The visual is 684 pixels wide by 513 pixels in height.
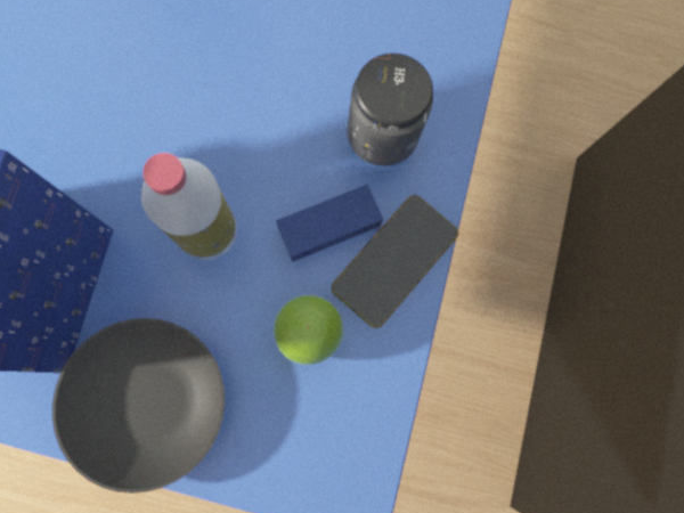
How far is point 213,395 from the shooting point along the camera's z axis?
0.566 metres

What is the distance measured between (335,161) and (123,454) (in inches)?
14.38

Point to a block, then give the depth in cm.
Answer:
[330, 222], 59.8 cm

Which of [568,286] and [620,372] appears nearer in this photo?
[620,372]

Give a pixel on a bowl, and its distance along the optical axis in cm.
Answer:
[138, 405], 57.7 cm

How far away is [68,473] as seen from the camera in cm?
122.2

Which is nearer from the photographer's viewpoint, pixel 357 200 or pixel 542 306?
pixel 357 200

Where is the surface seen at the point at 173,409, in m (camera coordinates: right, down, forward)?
(-0.165, 0.151, 0.578)

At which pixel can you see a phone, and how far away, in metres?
(395, 261), 0.613 metres

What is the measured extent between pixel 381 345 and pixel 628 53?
126.6 centimetres

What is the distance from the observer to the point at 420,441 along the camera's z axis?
49.69 inches

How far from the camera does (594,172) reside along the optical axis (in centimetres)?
127.1

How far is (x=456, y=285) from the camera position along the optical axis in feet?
4.385

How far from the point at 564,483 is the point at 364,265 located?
67.0cm

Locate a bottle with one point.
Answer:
(188, 205)

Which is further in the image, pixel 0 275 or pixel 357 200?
pixel 357 200

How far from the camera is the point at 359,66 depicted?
66.7 centimetres

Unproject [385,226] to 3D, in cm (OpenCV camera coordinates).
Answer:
(4.7, -3.2, 62.1)

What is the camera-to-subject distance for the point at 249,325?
0.602 m

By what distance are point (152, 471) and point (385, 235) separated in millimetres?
324

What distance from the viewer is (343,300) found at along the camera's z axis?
0.603 meters
